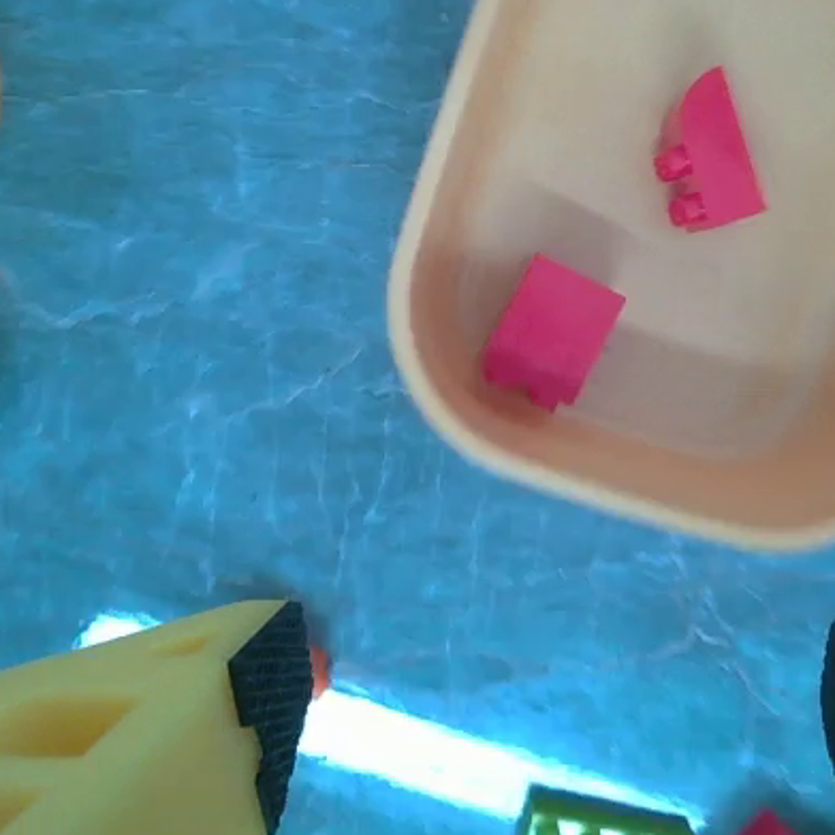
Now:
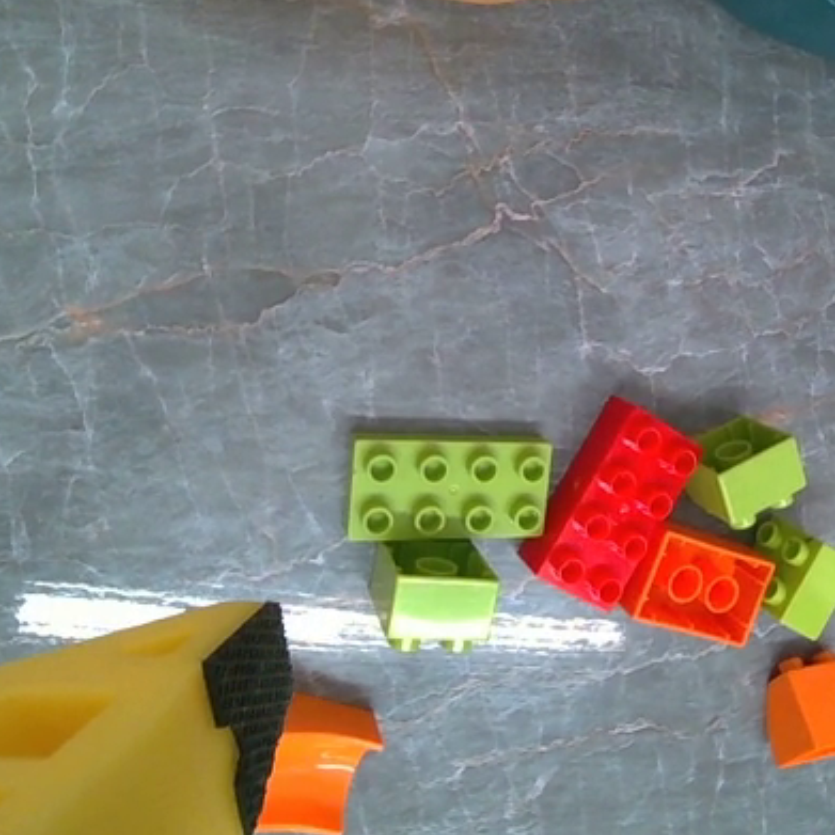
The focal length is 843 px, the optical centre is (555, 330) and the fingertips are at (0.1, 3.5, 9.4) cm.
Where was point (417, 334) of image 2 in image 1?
[603, 725]
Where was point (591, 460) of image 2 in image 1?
out of view
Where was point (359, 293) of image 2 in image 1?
[562, 684]
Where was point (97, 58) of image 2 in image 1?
[404, 481]
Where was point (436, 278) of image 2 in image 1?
[628, 681]
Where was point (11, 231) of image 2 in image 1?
[315, 600]
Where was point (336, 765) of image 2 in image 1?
out of view
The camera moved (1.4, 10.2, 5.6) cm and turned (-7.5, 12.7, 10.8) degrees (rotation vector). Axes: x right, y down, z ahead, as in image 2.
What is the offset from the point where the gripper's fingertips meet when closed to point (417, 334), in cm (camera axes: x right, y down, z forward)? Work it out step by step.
Same point in image 1: (603, 725)
Lens distortion: small
Corrected for the turn = (603, 725) rotated by (7.5, -12.7, -10.8) degrees = (478, 601)
Disparity in y = 601 - 334 = 267 px
Pixels from centre = 601 - 330 = 271 px
Depth = (focal length * move down - pixels from centre * move ahead) / disparity = (843 * 10.2 - 271 * 5.6) / 267 = (8598.6 - 1517.6) / 267 = 7081 / 267 = 26.5 cm
Right of the camera = (x - centre x) * depth / focal length = (417 - 555) * 26.5 / 843 = -4.3 cm
Down from the camera = (y - centre y) * depth / focal length = (334 - 330) * 26.5 / 843 = 0.1 cm
From the fingertips = (right, down, depth) - fingertips = (-4.3, 0.1, 26.5) - (0.1, 3.5, 9.4) = (-4.4, -3.4, 17.1) cm
Would the fingertips close on that exact spot? no
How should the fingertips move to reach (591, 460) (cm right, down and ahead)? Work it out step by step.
Same point in image 1: out of view, so can't triangulate
Depth ~ 27.7 cm
Right of the camera = (x - centre x) * depth / focal length = (591 - 555) * 27.7 / 843 = 1.2 cm
Down from the camera = (y - centre y) * depth / focal length = (460 - 330) * 27.7 / 843 = 4.3 cm
From the fingertips = (right, down, depth) - fingertips = (1.2, 4.3, 27.7) - (0.1, 3.5, 9.4) = (1.1, 0.8, 18.3) cm
Would the fingertips close on that exact spot? no
